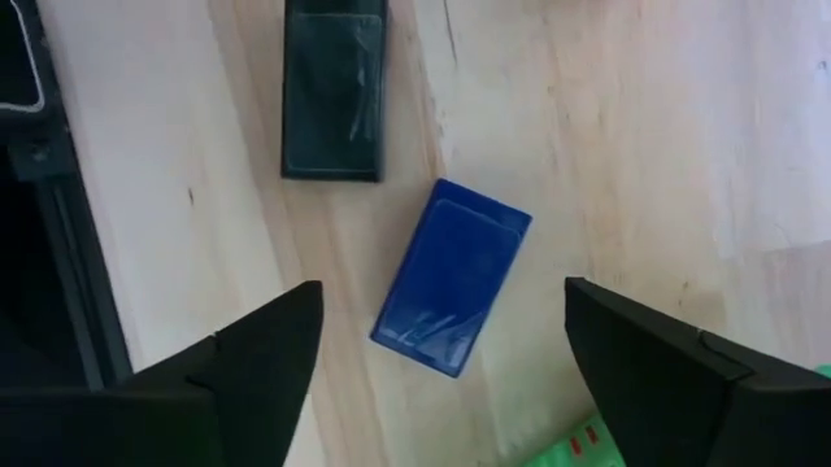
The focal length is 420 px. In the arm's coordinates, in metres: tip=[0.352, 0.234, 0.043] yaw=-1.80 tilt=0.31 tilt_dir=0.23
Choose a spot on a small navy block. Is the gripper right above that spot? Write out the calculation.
Small navy block: pixel (465, 241)
Spot straight below the gripper: (459, 274)
Offset right in the picture ≈ 0.001 m
Offset up in the picture ≈ 0.012 m
Picture right, in the arm's axes = (cos(yaw), sin(yaw)) = (cos(-1.80), sin(-1.80)) = (-0.227, -0.974)
Picture up, in the arm's axes = (-sin(yaw), cos(yaw)) = (0.974, -0.227)
Move = offset right × picture right + offset up × picture up = 0.001 × (-0.227, -0.974) + 0.012 × (0.974, -0.227) = (0.011, -0.004) m
Target = tip + move = (0.352, 0.234) + (0.011, -0.004) = (0.363, 0.230) m
Distance to move = √(0.011² + (-0.004)²) = 0.012 m
Lined up (within 0.02 m)? 0.012 < 0.02, so yes
